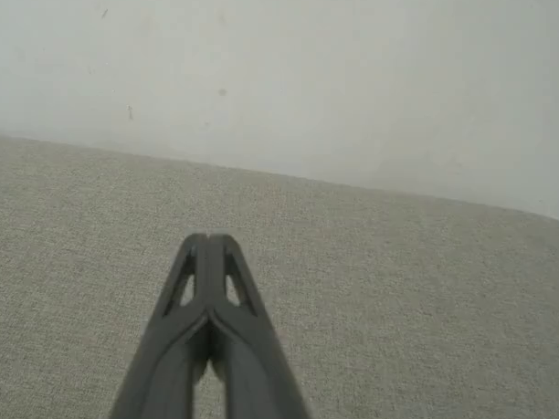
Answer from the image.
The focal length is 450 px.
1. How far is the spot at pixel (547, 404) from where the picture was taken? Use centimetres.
Roughly 30.1 centimetres
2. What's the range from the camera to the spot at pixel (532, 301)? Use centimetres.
Roughly 38.5 centimetres
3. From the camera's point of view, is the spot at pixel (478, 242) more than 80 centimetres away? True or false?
False
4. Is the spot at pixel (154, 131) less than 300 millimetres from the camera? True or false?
False
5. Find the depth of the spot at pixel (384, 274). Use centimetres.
Roughly 37.0 centimetres
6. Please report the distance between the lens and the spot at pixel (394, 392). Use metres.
Roughly 0.281 metres
